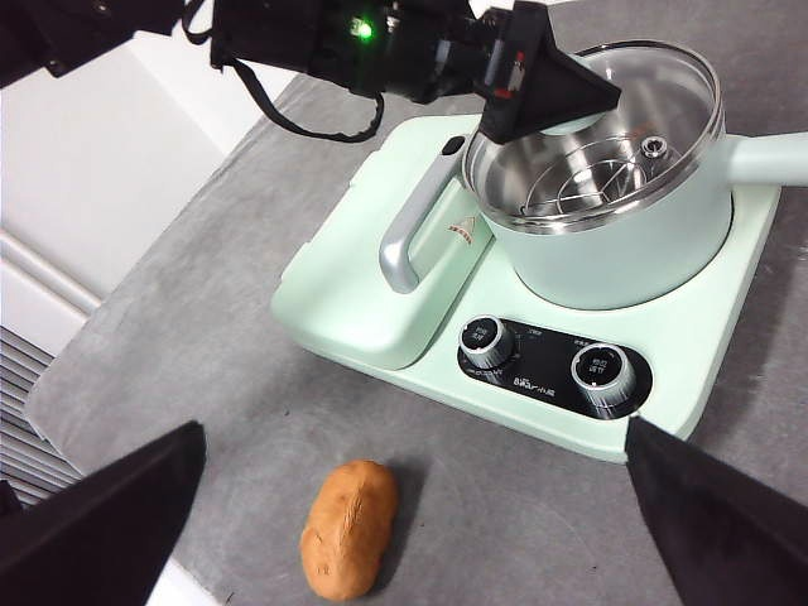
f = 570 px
If the image centre were the origin and the x-axis pointed right, would the lid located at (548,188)'s x value be negative or positive?
Answer: positive
To swap the places of the lid and the potato, which way in the image must the potato move, right or left?
Answer: right
If you stood behind the lens, would the potato be on your right compared to the knob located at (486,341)?
Answer: no
If you swept your eyes up from the bottom edge of the picture, which of the lid or the knob would you come to first?
Answer: the knob
A scanner reads this picture one horizontal line at a time, beginning with the bottom line. Which of the knob or the potato does it reach first?
Answer: the potato
If the gripper moved right, as seen from its wrist camera, would that carry it toward the knob?
Answer: yes
